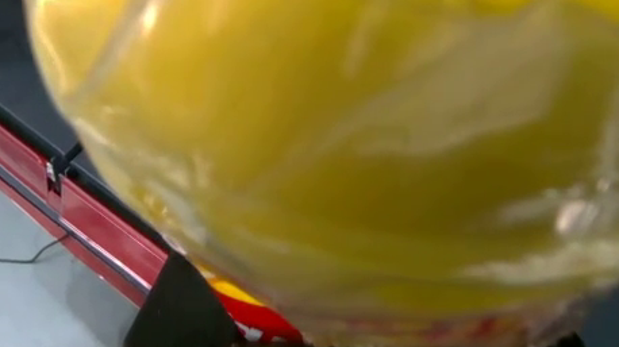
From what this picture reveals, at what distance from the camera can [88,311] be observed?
1.11 meters

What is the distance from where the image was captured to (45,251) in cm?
115.2

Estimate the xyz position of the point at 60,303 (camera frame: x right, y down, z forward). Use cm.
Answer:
(-62.6, 32.6, 111.4)

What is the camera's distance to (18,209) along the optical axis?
119.0 centimetres

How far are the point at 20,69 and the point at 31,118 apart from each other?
0.159 feet

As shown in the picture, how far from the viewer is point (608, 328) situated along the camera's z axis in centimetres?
27.4

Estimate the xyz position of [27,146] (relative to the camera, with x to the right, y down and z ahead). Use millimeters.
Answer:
(-191, -18, 295)

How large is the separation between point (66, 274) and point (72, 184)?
1002mm

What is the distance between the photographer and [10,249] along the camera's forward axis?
1.15m

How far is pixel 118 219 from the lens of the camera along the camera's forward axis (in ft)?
0.91

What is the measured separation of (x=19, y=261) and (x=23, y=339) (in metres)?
0.20

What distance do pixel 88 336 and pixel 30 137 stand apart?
3.152 feet

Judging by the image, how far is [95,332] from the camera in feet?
3.58

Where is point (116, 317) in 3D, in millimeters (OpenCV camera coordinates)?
(-475, 357, 1103)

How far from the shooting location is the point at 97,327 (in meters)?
1.09

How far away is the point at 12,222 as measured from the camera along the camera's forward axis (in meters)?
1.18
